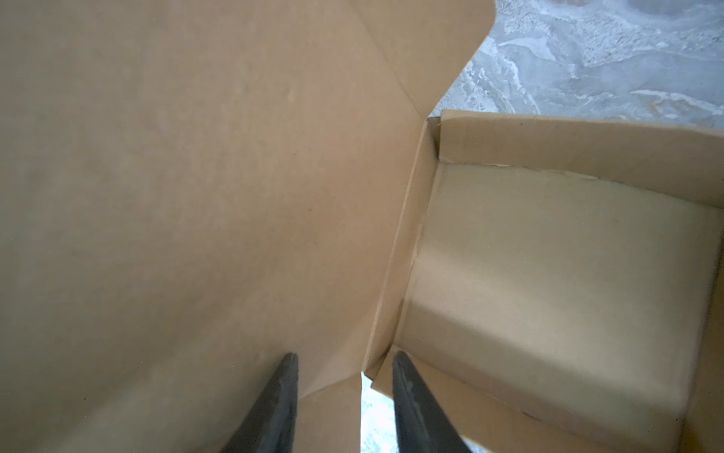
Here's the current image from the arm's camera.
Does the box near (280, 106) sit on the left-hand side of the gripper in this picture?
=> yep
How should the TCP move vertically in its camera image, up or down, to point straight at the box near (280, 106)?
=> up
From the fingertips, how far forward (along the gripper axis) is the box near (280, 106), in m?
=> 0.015
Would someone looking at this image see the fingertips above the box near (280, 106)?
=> nope
